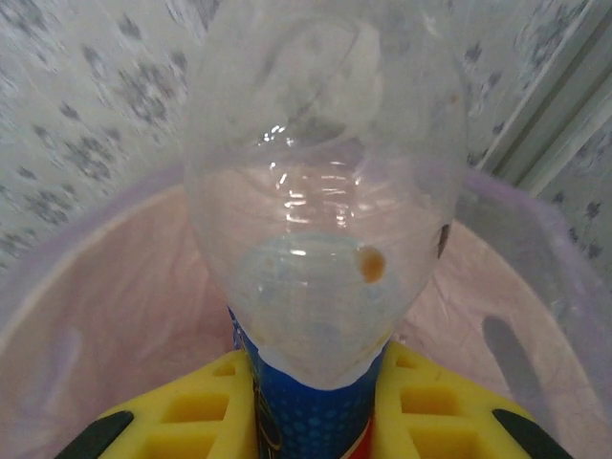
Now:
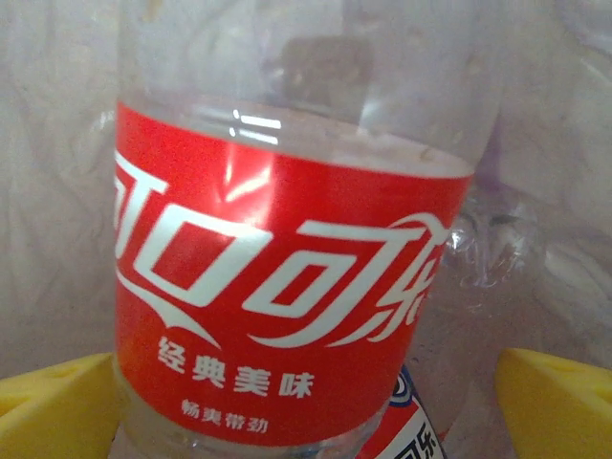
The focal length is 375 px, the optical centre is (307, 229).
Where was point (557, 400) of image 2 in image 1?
on the gripper
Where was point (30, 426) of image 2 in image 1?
on the gripper
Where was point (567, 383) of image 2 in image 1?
on the gripper
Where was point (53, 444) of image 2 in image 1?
on the gripper
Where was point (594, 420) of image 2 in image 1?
on the gripper
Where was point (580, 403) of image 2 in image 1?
on the gripper
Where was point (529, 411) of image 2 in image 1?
on the gripper
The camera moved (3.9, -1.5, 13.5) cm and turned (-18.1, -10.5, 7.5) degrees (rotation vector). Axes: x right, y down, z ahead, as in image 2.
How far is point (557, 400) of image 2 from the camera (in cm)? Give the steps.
In image 1: it moves with the camera, so can't triangulate
Depth by eye ≈ 7.2 cm
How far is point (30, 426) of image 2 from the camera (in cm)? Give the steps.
In image 1: it moves with the camera, so can't triangulate
Depth by eye ≈ 6.4 cm
